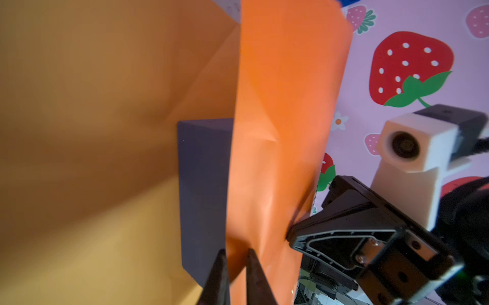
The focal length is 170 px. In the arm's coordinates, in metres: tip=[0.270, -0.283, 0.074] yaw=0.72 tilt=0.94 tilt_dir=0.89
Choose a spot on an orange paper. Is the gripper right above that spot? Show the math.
Orange paper: pixel (296, 35)
Where the gripper would land: (166, 214)
Gap right in the picture ≈ 0.015 m
Gap up in the picture ≈ 0.099 m
Picture right, in the arm's axes = (cos(yaw), sin(yaw)) = (cos(0.72), sin(0.72)) = (0.752, 0.659)
Picture up, in the arm's axes = (-sin(yaw), cos(yaw)) = (-0.659, 0.752)
Move = gap right × picture right + gap up × picture up = 0.015 × (0.752, 0.659) + 0.099 × (-0.659, 0.752) = (-0.054, 0.084) m
Target = tip + move = (0.270, -0.283) + (-0.054, 0.084) = (0.216, -0.199) m
Distance to move = √((-0.054)² + 0.084²) = 0.100 m
Lined up (within 0.02 m)? 0.100 ≥ 0.02, so no
